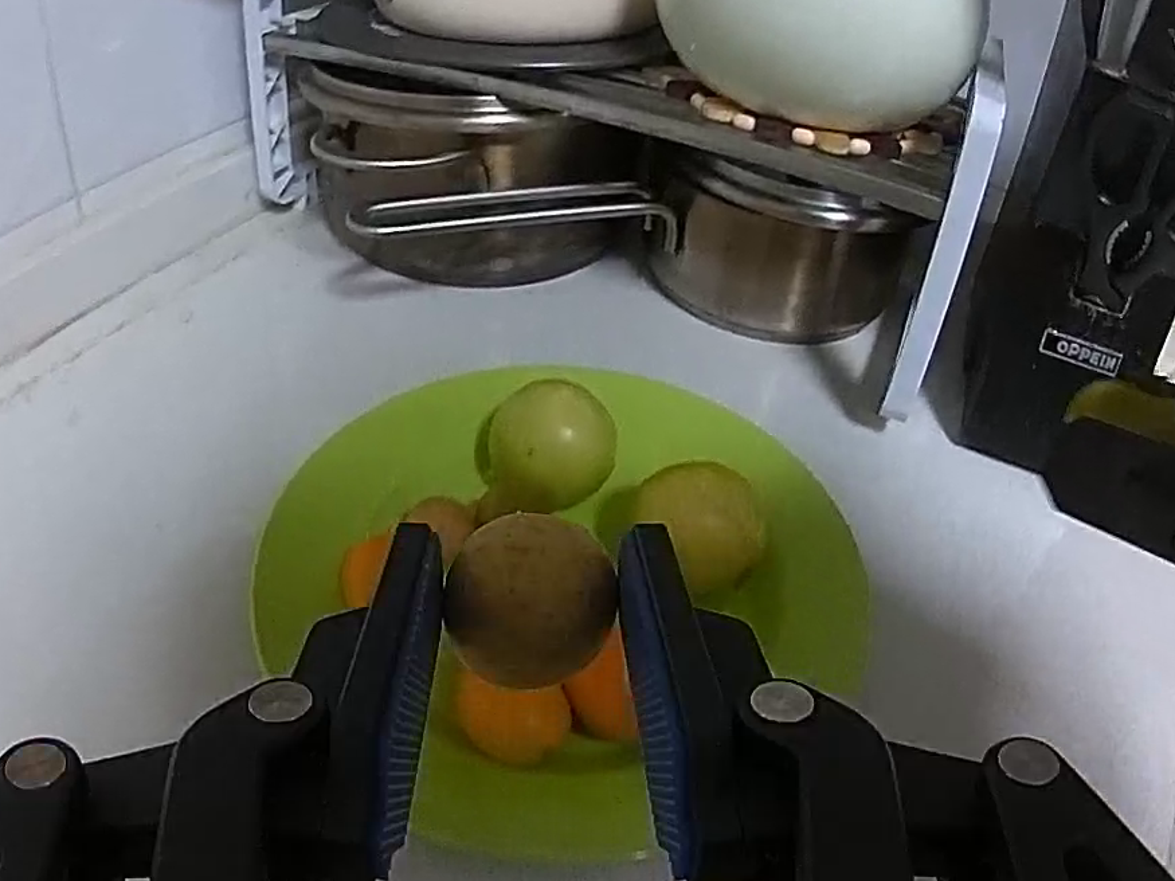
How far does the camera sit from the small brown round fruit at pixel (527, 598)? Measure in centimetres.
About 11.4 cm.

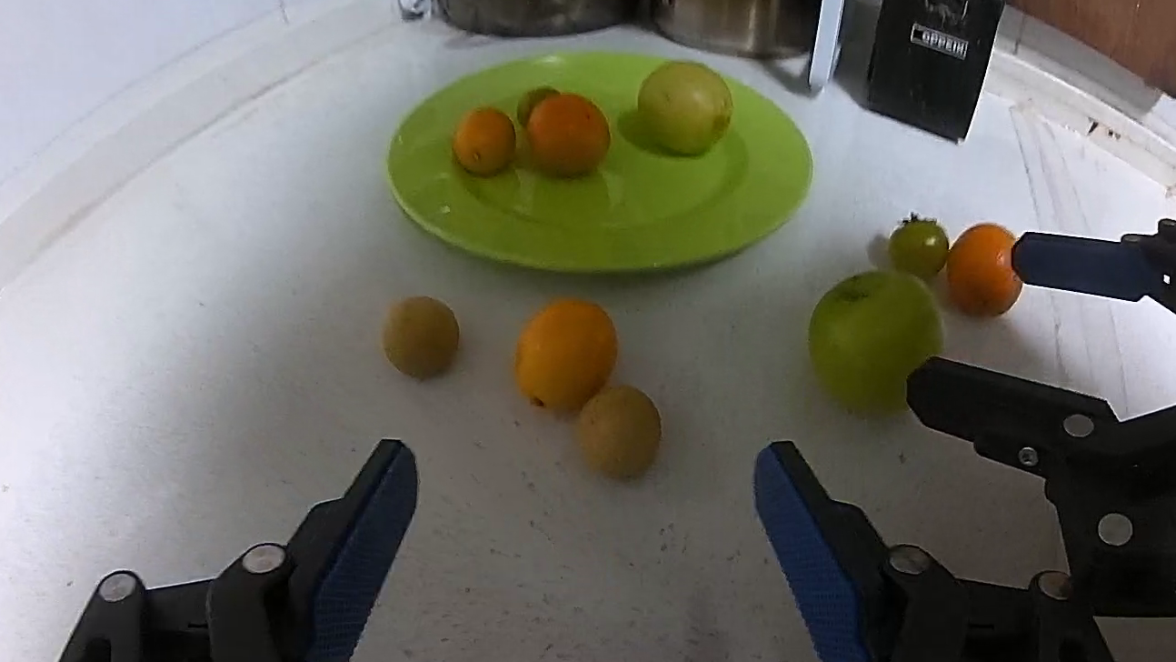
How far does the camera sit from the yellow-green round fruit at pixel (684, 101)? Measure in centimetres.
About 26.6 cm.

